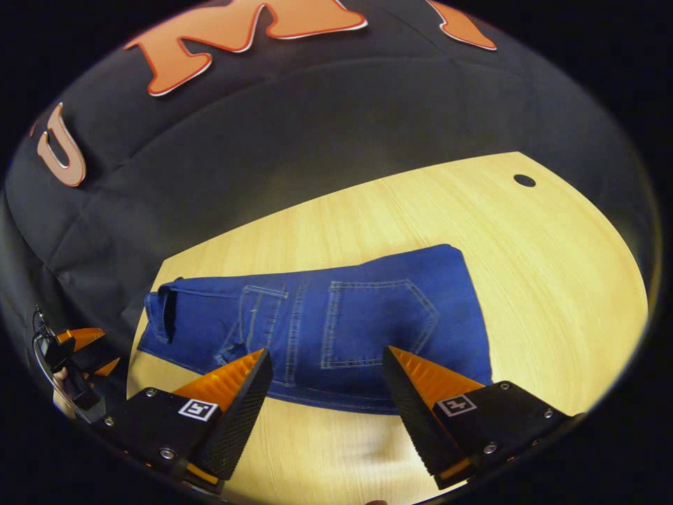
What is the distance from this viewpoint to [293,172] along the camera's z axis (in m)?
0.427

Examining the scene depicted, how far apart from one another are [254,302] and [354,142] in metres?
0.366

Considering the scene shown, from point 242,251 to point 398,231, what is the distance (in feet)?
1.071

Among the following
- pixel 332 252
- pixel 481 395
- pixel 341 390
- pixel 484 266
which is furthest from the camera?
pixel 332 252

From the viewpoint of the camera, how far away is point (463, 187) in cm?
39.4

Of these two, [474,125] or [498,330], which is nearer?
[498,330]

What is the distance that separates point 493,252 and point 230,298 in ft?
1.425

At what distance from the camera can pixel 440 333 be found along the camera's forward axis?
0.633ft

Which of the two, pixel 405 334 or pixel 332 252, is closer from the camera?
pixel 405 334

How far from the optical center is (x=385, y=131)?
0.374 meters

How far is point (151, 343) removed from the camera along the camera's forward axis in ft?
1.068

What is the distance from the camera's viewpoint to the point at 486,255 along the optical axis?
0.280 metres

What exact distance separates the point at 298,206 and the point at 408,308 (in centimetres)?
38.5

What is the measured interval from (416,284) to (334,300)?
0.096 metres

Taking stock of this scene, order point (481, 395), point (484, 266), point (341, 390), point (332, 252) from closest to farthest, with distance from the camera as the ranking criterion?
point (481, 395) < point (341, 390) < point (484, 266) < point (332, 252)

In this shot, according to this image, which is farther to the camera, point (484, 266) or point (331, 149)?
point (331, 149)

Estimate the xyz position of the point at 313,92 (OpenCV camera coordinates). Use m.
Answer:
(-0.032, -0.303, 0.281)

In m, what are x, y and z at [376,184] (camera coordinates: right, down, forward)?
(0.091, -0.173, 0.482)

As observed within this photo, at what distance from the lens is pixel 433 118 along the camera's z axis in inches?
13.86

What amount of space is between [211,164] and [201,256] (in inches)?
11.01

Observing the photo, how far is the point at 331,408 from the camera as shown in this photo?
7.63 inches

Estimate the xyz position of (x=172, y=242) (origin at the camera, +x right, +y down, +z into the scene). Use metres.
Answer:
(-0.446, -0.035, 0.496)

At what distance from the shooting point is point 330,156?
1.337 ft
